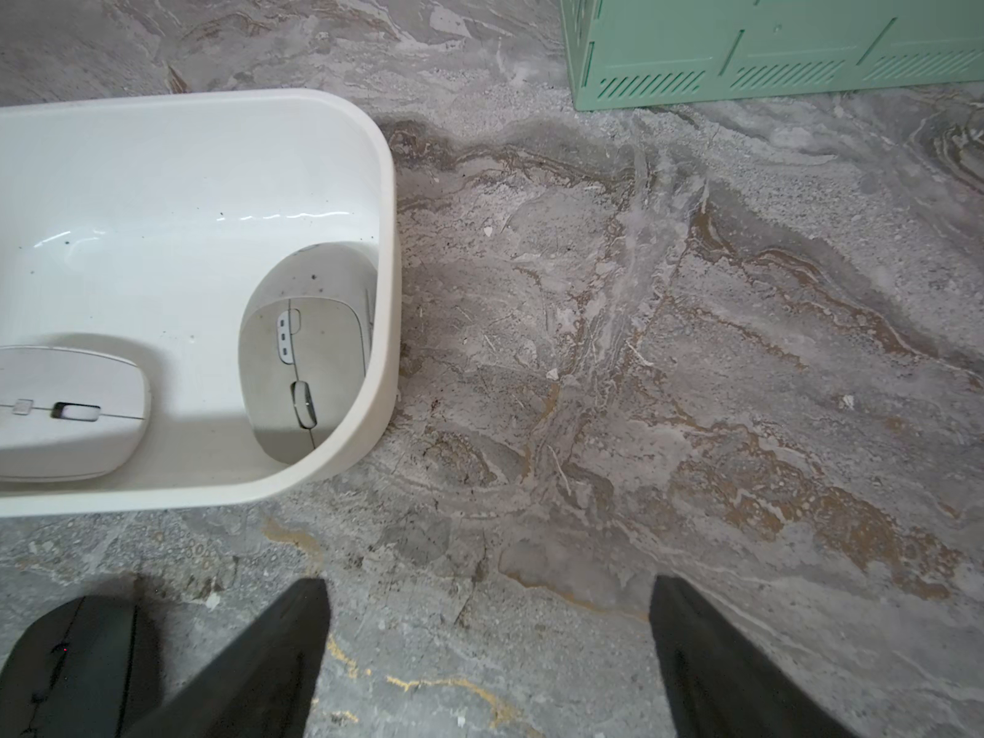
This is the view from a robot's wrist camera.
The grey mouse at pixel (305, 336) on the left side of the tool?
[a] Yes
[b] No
a

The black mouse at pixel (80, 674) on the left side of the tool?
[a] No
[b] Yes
b

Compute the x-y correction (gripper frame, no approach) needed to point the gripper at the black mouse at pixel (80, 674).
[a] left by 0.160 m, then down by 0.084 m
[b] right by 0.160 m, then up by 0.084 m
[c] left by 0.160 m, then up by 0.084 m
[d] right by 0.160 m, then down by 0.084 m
a

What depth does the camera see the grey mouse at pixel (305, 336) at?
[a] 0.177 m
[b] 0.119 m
a

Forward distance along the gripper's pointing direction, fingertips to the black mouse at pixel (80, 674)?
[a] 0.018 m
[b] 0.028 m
b

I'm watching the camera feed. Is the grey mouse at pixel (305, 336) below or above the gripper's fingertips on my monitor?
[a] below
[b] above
b

